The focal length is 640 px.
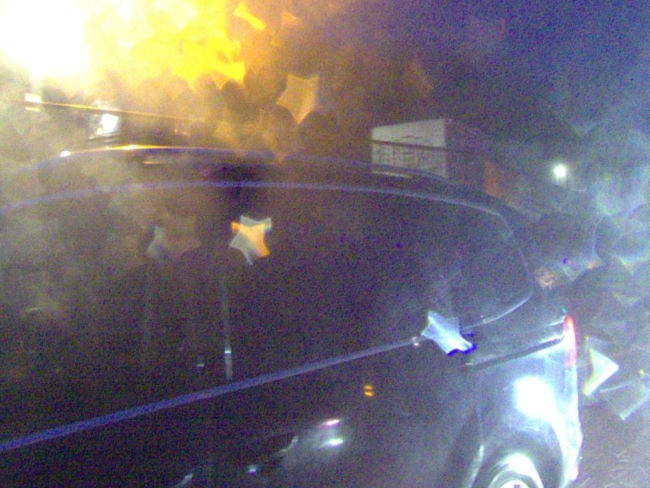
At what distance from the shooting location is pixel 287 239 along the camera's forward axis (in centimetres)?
196

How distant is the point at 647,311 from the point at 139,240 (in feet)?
36.5

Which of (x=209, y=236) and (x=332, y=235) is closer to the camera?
(x=209, y=236)

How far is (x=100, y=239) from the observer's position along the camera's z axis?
1.56 meters

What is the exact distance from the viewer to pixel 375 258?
2462 millimetres

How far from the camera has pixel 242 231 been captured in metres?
1.76

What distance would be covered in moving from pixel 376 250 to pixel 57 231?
131 cm

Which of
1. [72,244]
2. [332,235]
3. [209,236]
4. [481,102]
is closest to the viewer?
[72,244]

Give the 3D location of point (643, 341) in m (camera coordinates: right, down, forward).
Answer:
(4.21, 1.24, 8.90)

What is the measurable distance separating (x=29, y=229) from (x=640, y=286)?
16824 mm

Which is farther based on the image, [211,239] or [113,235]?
[211,239]

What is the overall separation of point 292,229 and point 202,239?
0.37m

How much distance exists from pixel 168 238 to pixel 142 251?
129 mm

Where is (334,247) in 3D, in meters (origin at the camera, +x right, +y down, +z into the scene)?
(0.03, 0.01, 2.14)

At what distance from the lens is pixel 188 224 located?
1.71 m

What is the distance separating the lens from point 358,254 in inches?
92.1

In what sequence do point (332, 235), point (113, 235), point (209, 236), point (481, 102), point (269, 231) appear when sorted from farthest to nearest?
point (481, 102) > point (332, 235) > point (269, 231) > point (209, 236) > point (113, 235)

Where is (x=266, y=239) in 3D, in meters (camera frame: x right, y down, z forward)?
(-0.17, -0.01, 1.82)

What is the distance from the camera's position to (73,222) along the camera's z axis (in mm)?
1442

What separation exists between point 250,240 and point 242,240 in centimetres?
3

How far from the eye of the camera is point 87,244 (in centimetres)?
147

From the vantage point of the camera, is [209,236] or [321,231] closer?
[209,236]

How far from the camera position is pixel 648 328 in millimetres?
9382
